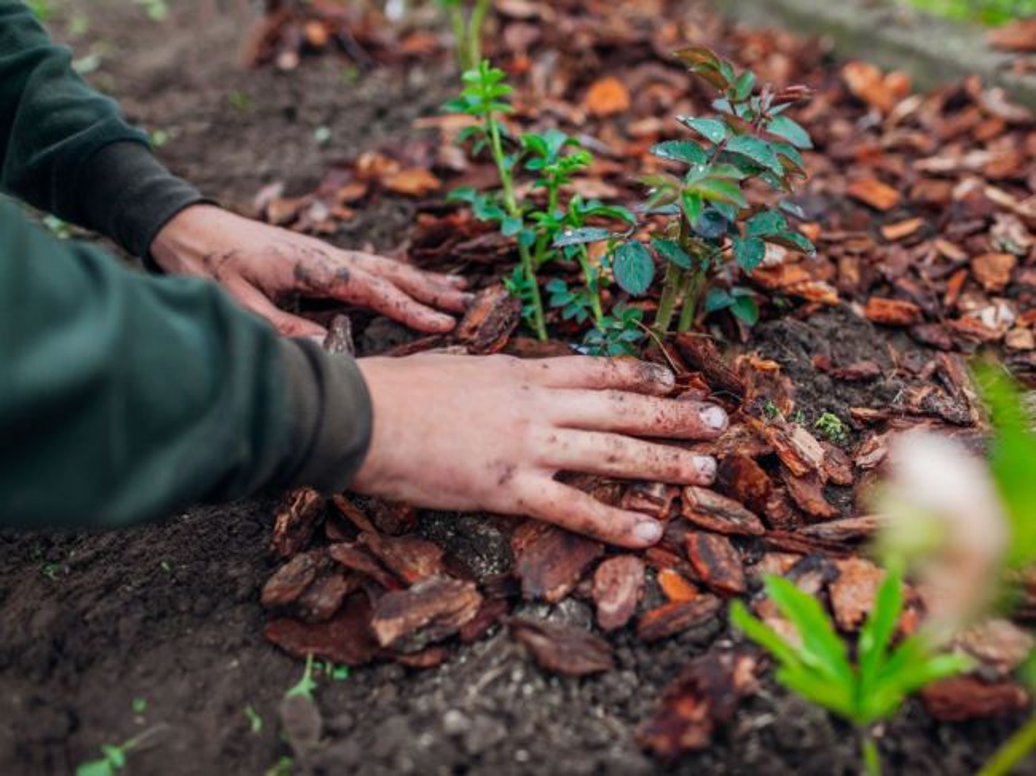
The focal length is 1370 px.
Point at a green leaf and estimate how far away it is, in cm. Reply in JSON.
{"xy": [812, 630], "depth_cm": 54.9}
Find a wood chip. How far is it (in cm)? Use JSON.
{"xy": [698, 703], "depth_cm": 57.3}
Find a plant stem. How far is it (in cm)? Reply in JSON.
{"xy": [517, 214], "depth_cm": 73.6}
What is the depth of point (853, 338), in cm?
77.3
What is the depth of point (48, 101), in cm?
77.1
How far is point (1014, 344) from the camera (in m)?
0.777
